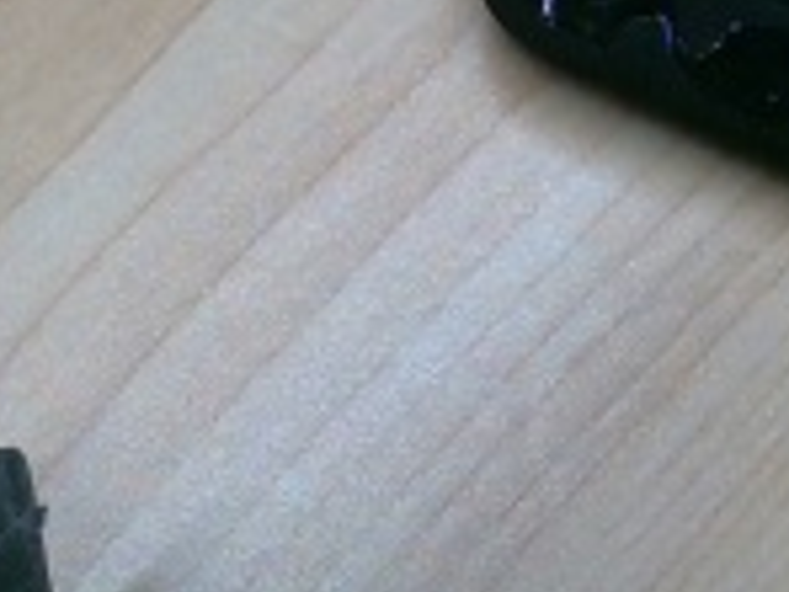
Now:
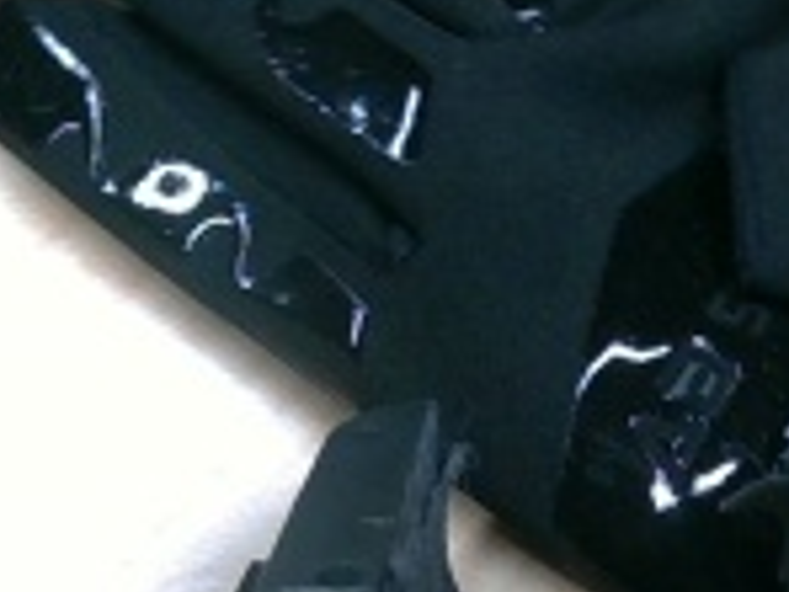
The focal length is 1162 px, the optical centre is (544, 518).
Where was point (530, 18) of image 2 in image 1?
out of view
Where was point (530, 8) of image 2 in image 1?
out of view
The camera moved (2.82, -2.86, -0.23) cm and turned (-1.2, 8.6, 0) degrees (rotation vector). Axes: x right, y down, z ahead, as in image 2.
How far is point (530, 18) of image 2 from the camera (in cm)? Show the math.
In image 1: out of view, so can't triangulate
Depth ≈ 13.1 cm
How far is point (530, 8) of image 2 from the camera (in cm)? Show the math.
In image 1: out of view, so can't triangulate
Depth ≈ 13.2 cm
